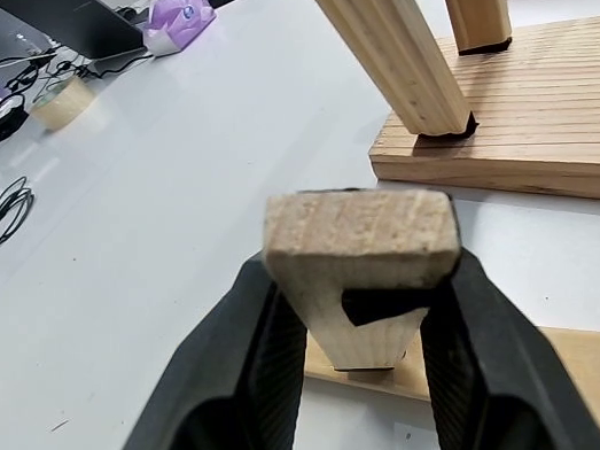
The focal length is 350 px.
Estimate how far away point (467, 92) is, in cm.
23.6
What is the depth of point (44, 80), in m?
0.992
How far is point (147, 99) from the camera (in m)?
0.569
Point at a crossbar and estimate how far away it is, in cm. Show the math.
Position in the image: (357, 226)
Endpoints: (274, 279), (442, 279)
Size in the image = 442 - 274 = 168 px
True size ≈ 3.0 cm
Depth = focal length · true size / size in the image = 350 · 3.0 / 168 = 6.2 cm
